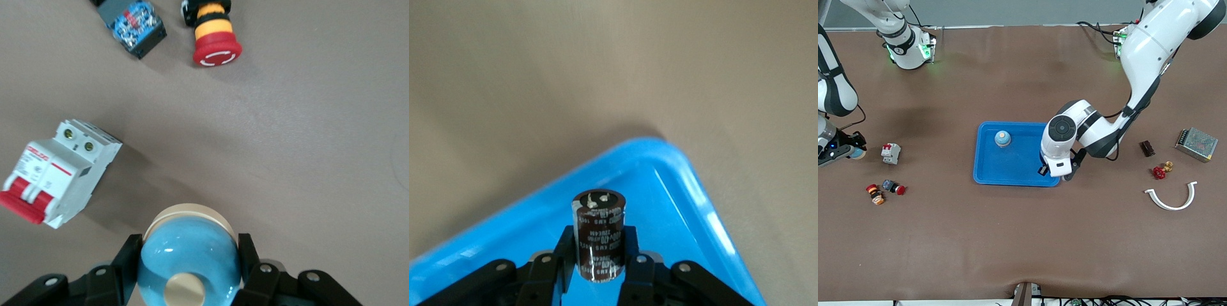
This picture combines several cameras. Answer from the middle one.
1. How far should the jaws open to grab the dark brown cylindrical capacitor @ (599, 223) in inches? Return JSON.
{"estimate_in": 1.1}
2. The dark brown cylindrical capacitor @ (599, 223), length end to end in inches? Return JSON.
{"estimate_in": 2.1}
3. Which has more distance from the camera: the dark brown cylindrical capacitor @ (599, 223) or the tray @ (683, 185)? Return JSON.
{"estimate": "tray"}
